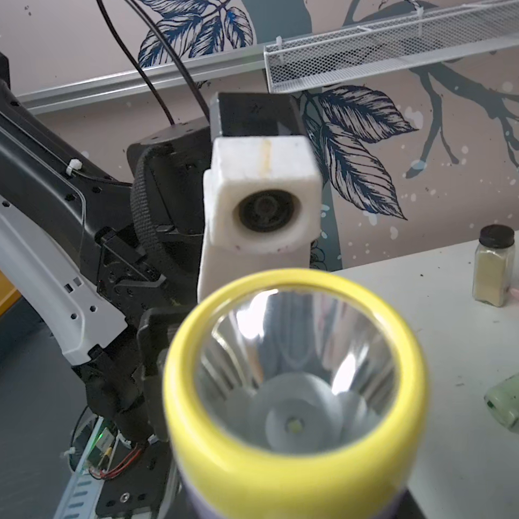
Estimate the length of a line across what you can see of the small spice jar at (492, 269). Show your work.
True size: about 11.0 cm
Opposite edges: (488, 303), (498, 224)
Apparent size = sqrt((498 - 488)^2 + (303 - 224)^2) = 80 px
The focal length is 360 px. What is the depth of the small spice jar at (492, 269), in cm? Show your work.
Distance = focal length * true size / apparent size = 360 * 11.0 / 80 = 49.5 cm
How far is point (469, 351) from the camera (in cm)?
47.7
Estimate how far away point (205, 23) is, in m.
0.542
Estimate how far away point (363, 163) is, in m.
0.666
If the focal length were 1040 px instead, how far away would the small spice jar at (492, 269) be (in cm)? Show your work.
Distance = focal length * true size / apparent size = 1040 * 11.0 / 80 = 143.0 cm
